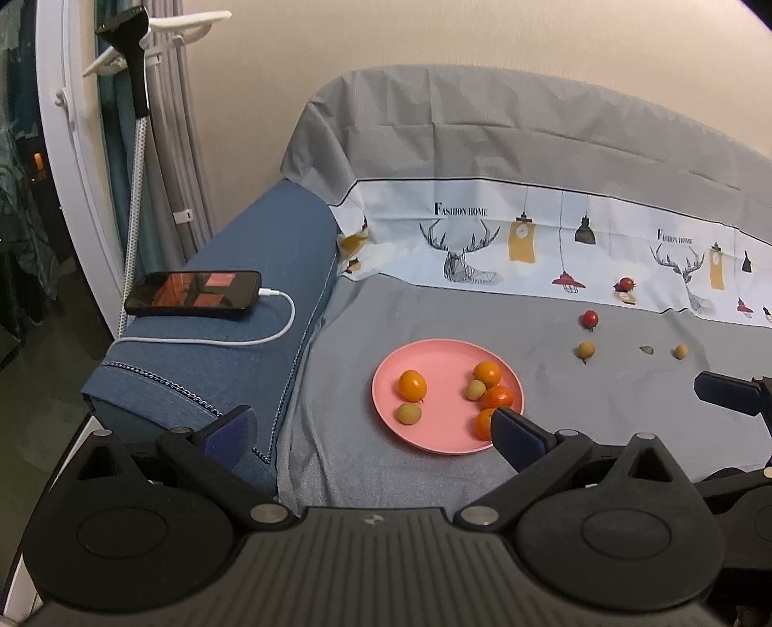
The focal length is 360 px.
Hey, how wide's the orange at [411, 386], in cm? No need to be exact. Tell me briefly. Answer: Edge to edge, the orange at [411, 386] spans 4 centimetres.
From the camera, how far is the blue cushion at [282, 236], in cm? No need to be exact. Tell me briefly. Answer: The depth of the blue cushion at [282, 236] is 55 centimetres.
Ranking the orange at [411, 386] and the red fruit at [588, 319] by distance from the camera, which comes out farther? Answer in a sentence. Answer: Between the orange at [411, 386] and the red fruit at [588, 319], the one lying at greater depth is the red fruit.
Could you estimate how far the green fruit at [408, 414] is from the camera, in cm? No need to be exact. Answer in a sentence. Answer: Looking through the camera, the green fruit at [408, 414] is about 42 centimetres away.
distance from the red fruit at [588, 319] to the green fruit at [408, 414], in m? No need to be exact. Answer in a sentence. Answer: Taking depth into account, the red fruit at [588, 319] and the green fruit at [408, 414] are 0.40 metres apart.
